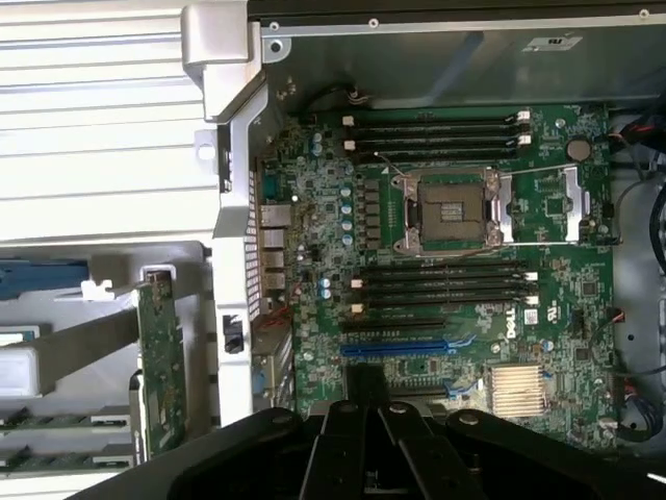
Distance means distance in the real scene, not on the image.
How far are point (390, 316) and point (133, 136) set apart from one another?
0.289 meters

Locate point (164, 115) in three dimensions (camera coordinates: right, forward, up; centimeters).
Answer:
(-15.6, 37.9, 13.0)

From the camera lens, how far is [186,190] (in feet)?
1.247

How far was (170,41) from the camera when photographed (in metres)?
0.376

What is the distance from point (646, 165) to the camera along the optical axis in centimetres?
35.5

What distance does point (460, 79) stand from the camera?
30.2 cm

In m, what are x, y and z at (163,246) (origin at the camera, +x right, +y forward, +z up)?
(-0.154, 0.374, 0.008)

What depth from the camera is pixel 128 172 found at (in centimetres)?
38.1

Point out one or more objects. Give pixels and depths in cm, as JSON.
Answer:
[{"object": "tall green card", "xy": [161, 366], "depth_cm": 32.2}, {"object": "ram", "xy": [26, 421], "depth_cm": 37.1}, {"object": "open processor socket", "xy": [453, 215], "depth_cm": 35.6}, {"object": "motherboard", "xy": [333, 270], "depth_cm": 35.8}]

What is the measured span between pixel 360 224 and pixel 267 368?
6.18 inches

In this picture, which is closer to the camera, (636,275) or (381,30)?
(381,30)

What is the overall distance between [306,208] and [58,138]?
247 mm

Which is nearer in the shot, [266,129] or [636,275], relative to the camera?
[266,129]

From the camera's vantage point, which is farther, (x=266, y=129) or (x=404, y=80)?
(x=404, y=80)

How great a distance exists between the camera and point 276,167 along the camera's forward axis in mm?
354

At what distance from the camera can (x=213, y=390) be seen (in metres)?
0.382

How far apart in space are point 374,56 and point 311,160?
11.7cm

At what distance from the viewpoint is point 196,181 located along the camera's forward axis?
0.379m
